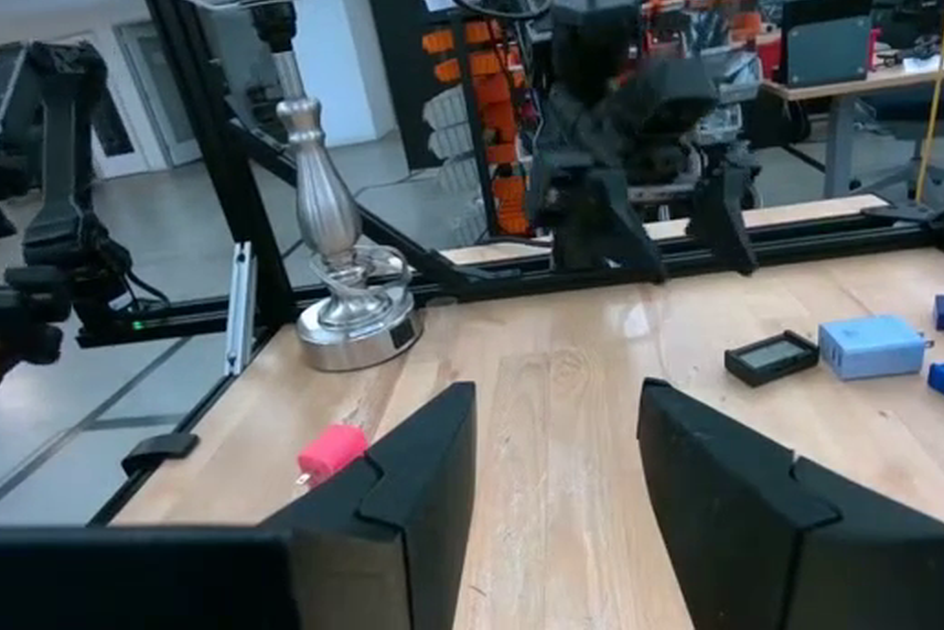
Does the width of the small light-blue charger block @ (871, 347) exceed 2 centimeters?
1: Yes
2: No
1
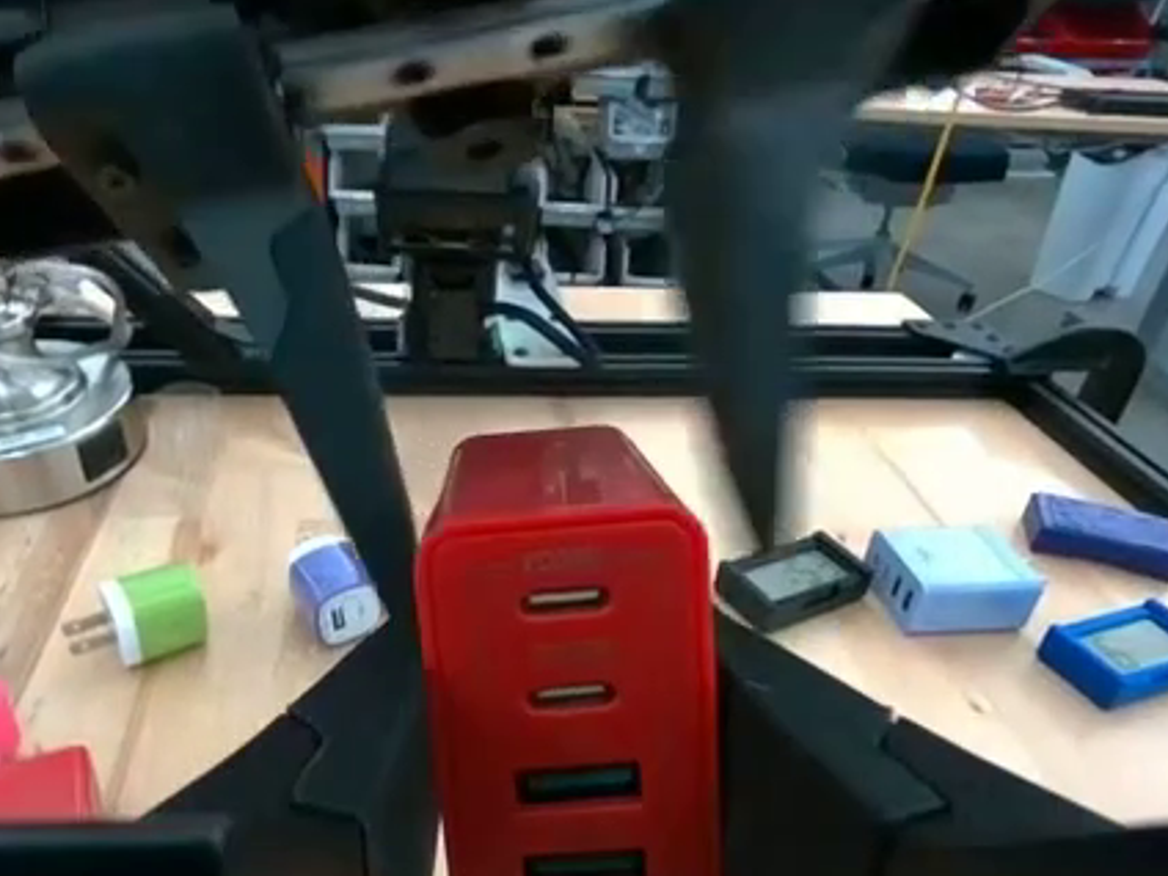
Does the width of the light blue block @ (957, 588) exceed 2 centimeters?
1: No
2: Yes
2
